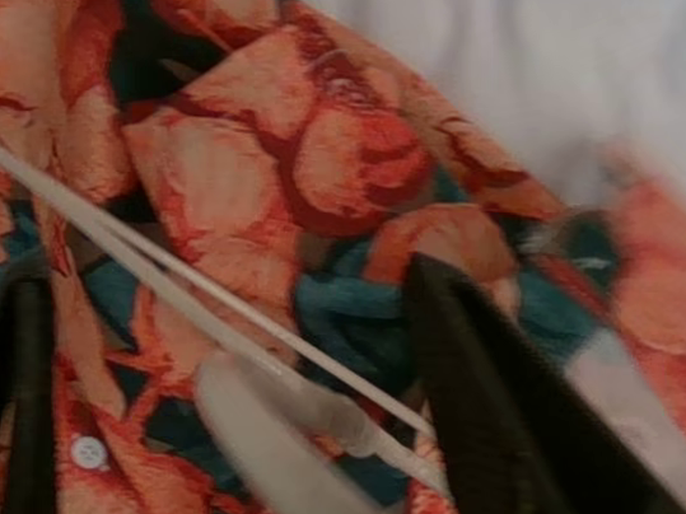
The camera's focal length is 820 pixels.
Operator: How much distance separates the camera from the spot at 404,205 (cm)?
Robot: 28.0 centimeters
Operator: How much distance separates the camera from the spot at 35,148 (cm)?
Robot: 28.9 centimeters
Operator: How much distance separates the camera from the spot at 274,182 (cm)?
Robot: 27.6 centimeters
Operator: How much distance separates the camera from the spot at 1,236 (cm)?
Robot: 29.8 centimeters
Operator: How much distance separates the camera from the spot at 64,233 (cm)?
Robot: 28.9 centimeters
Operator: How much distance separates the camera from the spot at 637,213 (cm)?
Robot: 30.3 centimeters
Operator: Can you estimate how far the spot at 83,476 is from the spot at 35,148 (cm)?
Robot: 12.3 centimeters
